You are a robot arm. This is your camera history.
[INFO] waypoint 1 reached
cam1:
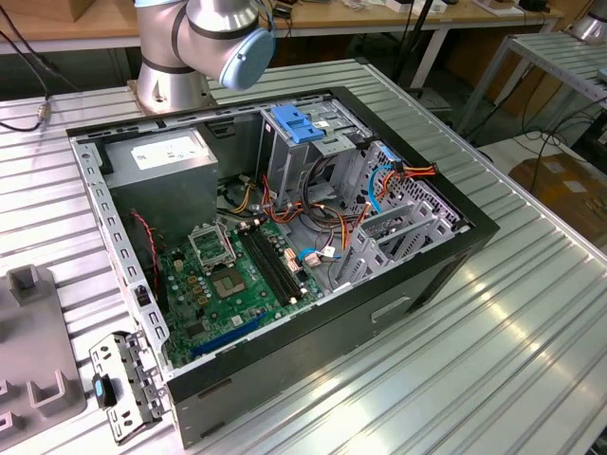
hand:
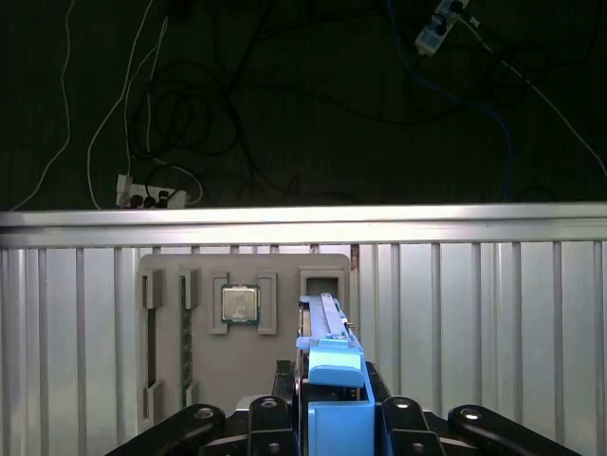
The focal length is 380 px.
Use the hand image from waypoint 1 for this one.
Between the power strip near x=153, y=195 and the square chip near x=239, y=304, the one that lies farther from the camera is the power strip.
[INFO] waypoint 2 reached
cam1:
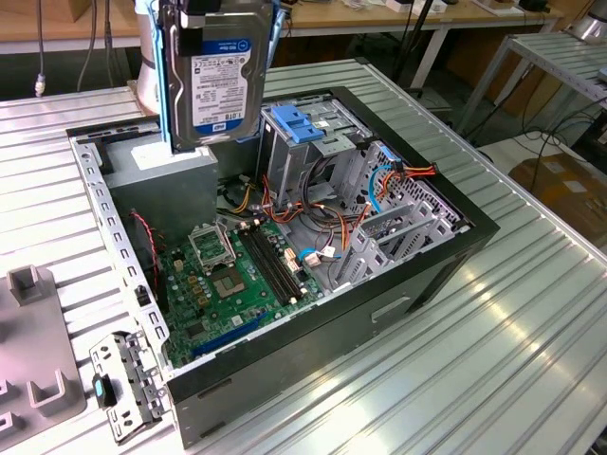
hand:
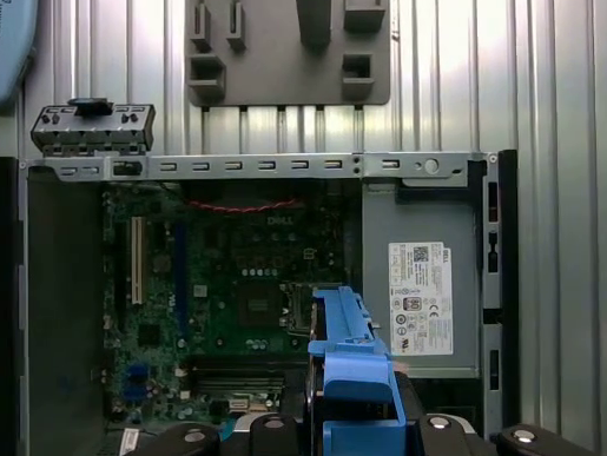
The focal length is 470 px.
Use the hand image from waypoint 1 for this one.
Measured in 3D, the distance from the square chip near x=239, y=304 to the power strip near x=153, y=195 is 98.2 cm.
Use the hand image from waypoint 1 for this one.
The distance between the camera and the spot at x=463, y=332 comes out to 37.2 cm.
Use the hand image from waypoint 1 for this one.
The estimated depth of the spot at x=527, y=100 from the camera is 119.7 cm.
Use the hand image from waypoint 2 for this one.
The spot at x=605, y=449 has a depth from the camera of 47.4 cm.
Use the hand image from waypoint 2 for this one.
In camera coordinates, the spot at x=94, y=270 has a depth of 45.7 cm.
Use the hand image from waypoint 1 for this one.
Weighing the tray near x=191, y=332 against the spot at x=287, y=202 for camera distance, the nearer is the tray near x=191, y=332.
